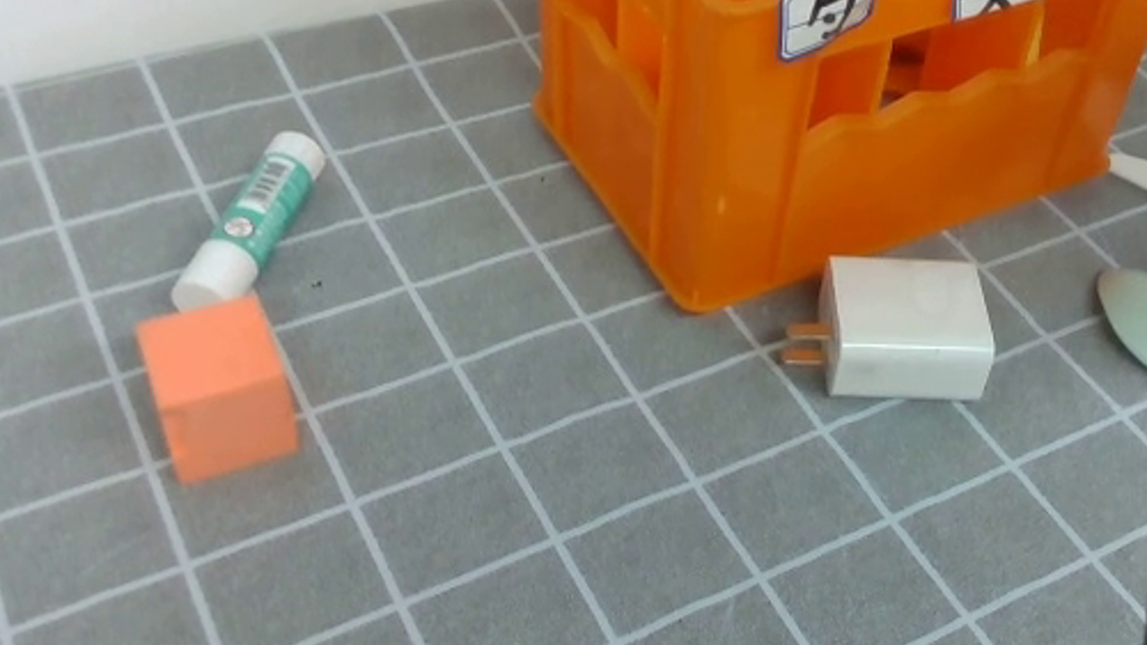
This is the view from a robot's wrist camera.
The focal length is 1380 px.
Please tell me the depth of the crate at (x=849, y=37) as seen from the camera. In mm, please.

The crate at (x=849, y=37) sits about 443 millimetres away.

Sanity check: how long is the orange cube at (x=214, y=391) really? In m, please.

It's 0.051 metres long.

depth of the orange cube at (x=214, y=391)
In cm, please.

Roughly 41.0 centimetres.

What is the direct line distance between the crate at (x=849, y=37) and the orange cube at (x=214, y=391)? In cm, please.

approx 22.3 centimetres

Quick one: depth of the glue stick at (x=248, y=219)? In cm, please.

Maybe 48.6 centimetres.

